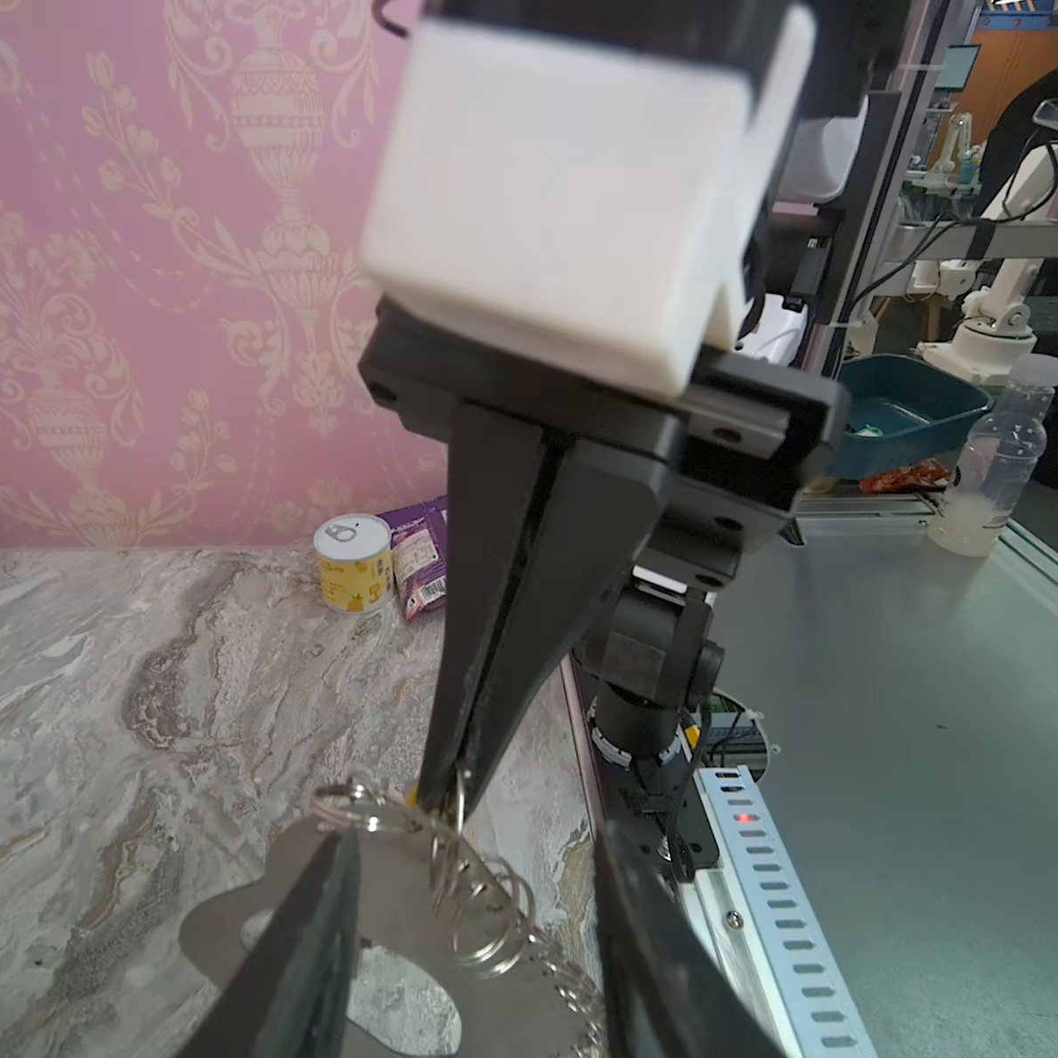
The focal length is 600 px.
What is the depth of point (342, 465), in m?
0.707
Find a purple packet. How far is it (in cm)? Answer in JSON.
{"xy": [415, 523], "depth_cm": 66.3}
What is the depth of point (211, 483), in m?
0.710
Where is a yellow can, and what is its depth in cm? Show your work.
Location: (351, 541)
Edges: (318, 564), (391, 562)
Apparent size = sqrt((391 - 318)^2 + (564 - 562)^2) = 73 px
Physical size: about 6.9 cm
Depth = focal length * physical size / apparent size = 600 * 6.9 / 73 = 56.7 cm
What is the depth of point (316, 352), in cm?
63.6
